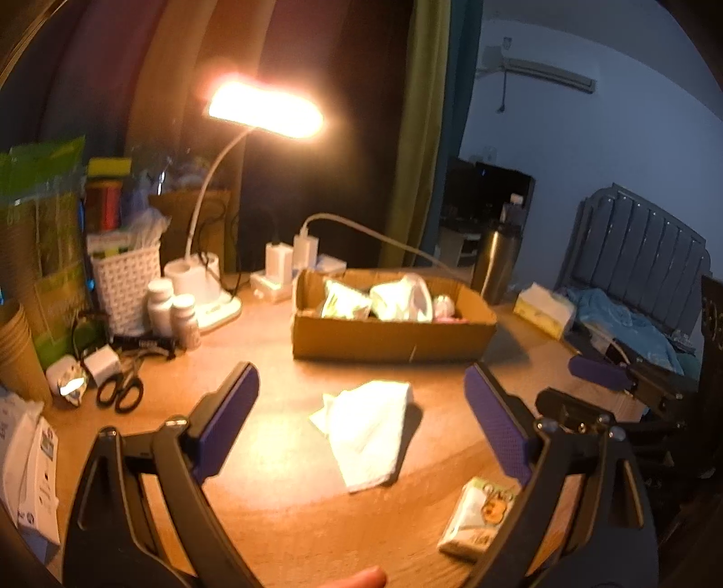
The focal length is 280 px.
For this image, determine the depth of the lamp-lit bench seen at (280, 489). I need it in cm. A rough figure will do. Roughly 17 centimetres.
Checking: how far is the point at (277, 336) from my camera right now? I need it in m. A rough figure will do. 0.35 metres.
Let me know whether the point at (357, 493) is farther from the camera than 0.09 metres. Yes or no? yes
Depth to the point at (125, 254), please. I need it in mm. It's roughly 234 millimetres from the lens.
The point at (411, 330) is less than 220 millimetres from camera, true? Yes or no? no
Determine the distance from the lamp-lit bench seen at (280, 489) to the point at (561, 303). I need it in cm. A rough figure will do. Around 54 centimetres, point to point.
